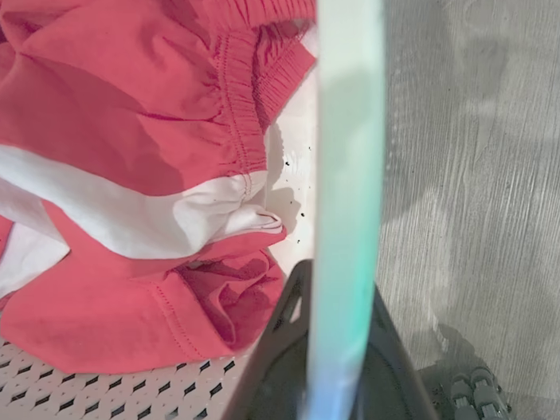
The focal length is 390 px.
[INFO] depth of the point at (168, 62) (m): 0.165
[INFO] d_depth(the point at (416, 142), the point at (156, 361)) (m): 0.217
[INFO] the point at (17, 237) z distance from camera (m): 0.199
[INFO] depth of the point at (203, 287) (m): 0.196
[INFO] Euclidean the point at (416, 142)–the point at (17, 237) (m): 0.348
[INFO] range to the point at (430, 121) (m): 0.395
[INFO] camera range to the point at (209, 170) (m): 0.182
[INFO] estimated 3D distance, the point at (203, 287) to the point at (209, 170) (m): 0.058
